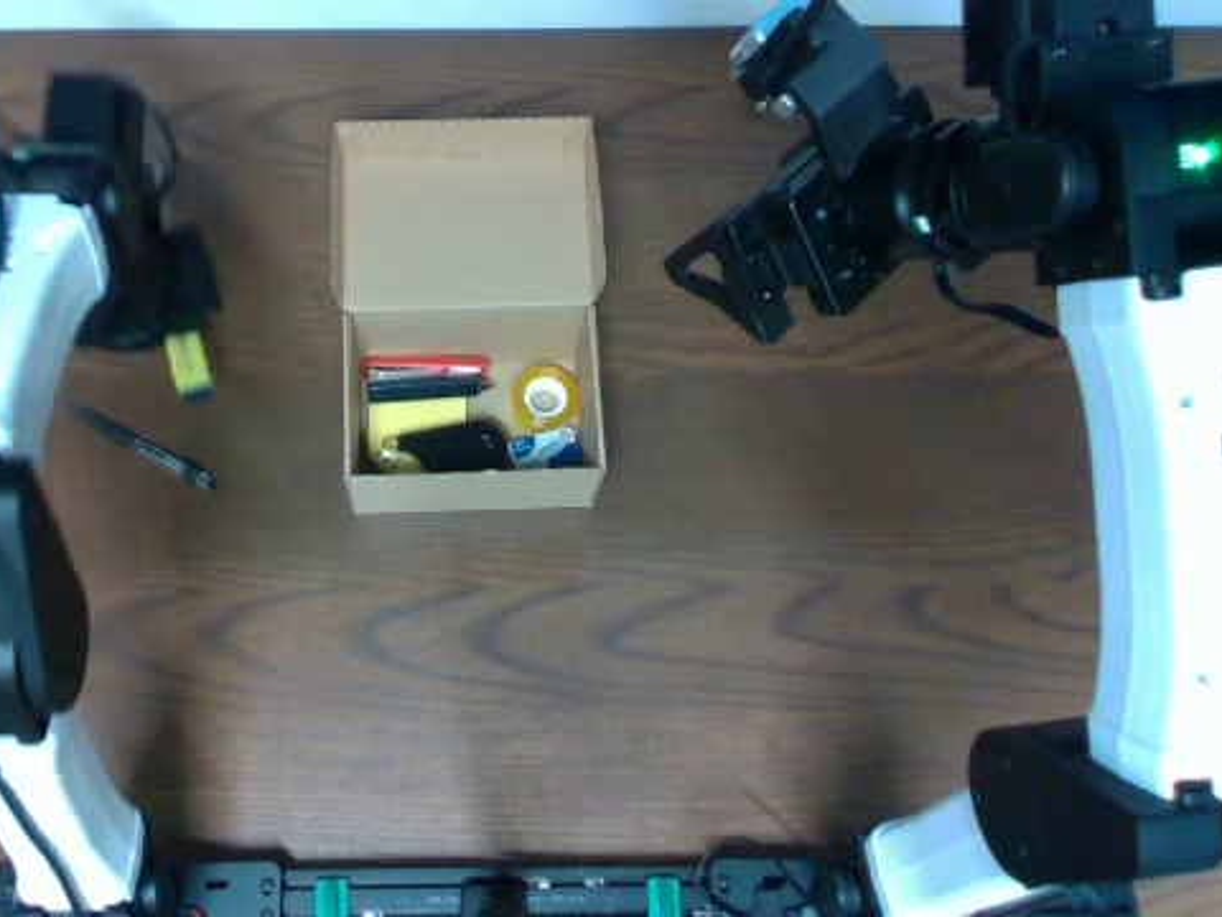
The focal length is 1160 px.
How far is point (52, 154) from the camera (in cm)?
61.5
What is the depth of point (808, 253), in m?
0.52
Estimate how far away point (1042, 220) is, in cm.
39.8
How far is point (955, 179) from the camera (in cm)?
47.5
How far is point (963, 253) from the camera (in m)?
0.50
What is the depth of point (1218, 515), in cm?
38.3
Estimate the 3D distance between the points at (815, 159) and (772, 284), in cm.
5.9
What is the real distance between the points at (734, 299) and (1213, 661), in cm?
26.1
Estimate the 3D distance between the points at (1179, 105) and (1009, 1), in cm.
9.1
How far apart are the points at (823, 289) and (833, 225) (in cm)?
2.9
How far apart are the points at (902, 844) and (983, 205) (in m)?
0.36
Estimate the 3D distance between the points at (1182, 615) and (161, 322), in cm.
61.1
